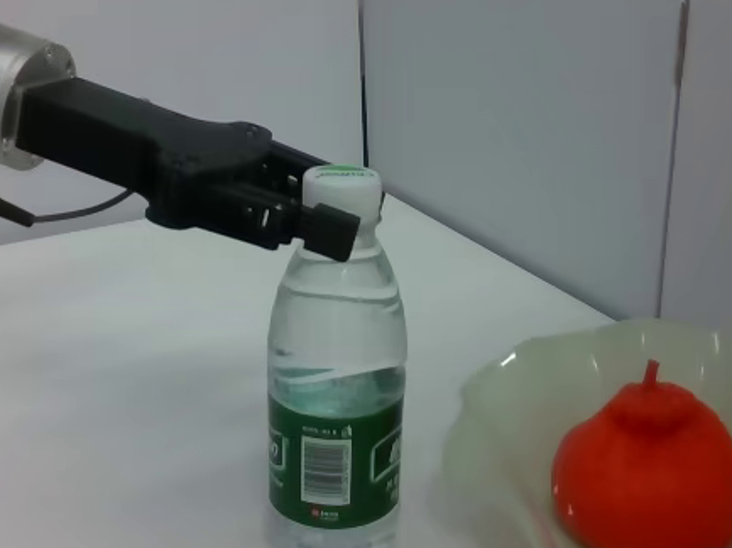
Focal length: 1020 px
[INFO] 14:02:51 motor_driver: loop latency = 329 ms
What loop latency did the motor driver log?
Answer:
The motor driver logged a loop latency of 329 ms.
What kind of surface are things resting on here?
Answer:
A smooth white tabletop
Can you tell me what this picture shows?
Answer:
A black robotic gripper is holding the neck of a clear water bottle with a green label, next to a pale dish with a red object in it.
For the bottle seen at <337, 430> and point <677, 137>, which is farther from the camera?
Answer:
Point <677, 137>.
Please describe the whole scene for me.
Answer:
A black gripper reaches in from the left and closes around the top of a clear plastic bottle with a white cap and a green label. To the right, a pale, wavy-edged bowl holds a rounded red object with a short stem. Everything sits on a white surface with plain, light grey panels behind it.
